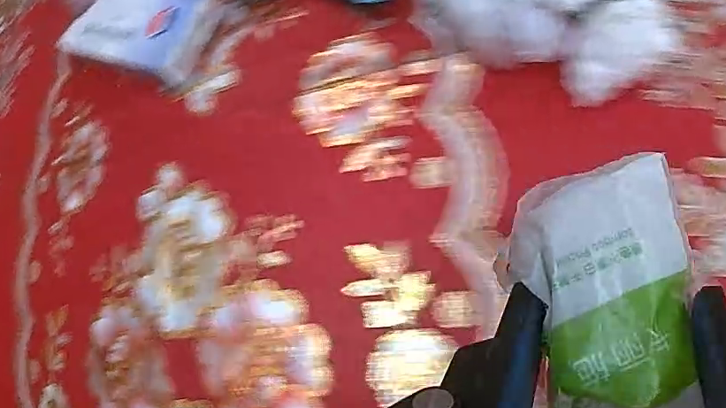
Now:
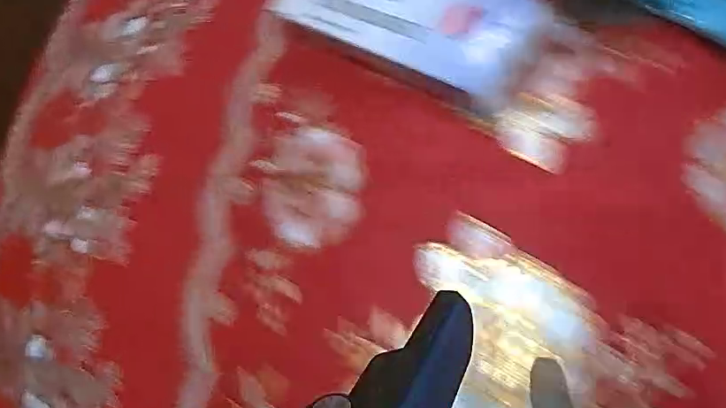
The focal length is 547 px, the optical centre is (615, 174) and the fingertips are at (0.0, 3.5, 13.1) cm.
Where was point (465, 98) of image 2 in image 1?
[164, 77]
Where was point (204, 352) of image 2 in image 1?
[26, 308]
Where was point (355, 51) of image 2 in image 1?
[107, 61]
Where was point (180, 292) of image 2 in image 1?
[13, 270]
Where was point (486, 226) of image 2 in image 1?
[173, 167]
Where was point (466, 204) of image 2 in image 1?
[163, 154]
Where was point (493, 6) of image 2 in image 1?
[181, 6]
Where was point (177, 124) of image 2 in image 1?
[9, 148]
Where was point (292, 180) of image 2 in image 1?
[72, 167]
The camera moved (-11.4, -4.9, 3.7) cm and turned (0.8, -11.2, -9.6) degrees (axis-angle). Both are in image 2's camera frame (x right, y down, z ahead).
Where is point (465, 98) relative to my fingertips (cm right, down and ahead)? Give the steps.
Same point in image 1: (164, 77)
Lens distortion: too large to triangulate
Estimated depth ≈ 19.7 cm
Right of the camera ≈ -5.6 cm
Down from the camera ≈ -2.8 cm
From the fingertips = (right, down, depth) − fingertips = (-5.6, -2.8, 19.7) − (0.0, 3.5, 13.1) = (-5.6, -6.3, 6.6) cm
Between the fingers? no
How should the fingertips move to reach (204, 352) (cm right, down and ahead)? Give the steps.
Same point in image 1: (26, 308)
Lens distortion: too large to triangulate
Estimated depth ≈ 16.6 cm
Right of the camera ≈ -16.7 cm
Down from the camera ≈ 7.2 cm
From the fingertips = (right, down, depth) − fingertips = (-16.7, 7.2, 16.6) − (0.0, 3.5, 13.1) = (-16.7, 3.7, 3.5) cm
Between the fingers? no
